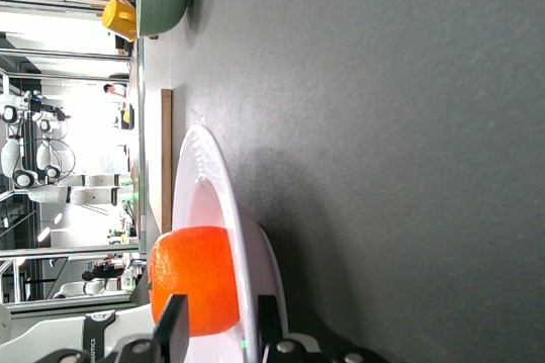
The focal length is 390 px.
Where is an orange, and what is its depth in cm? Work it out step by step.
Location: (191, 262)
Edges: (185, 229), (198, 335)
Apparent size = sqrt((198 - 185)**2 + (335 - 229)**2) = 107 px
Physical size ~ 5.6 cm
Depth = focal length * physical size / apparent size = 390 * 5.6 / 107 = 20.4 cm
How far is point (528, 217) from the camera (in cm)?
7.5
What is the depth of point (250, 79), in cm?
23.7
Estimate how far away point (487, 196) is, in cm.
8.4
